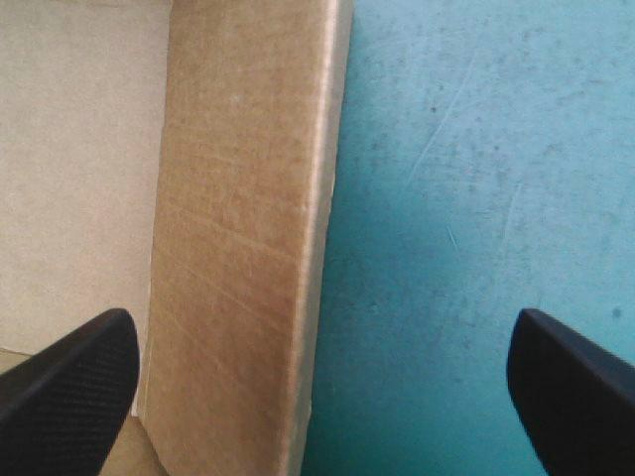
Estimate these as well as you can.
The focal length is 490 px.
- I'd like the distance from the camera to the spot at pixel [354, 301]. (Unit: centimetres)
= 22.5
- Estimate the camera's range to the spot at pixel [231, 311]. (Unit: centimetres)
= 15.1
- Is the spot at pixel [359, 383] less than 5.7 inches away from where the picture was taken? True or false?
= False
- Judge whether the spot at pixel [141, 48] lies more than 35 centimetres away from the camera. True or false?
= False
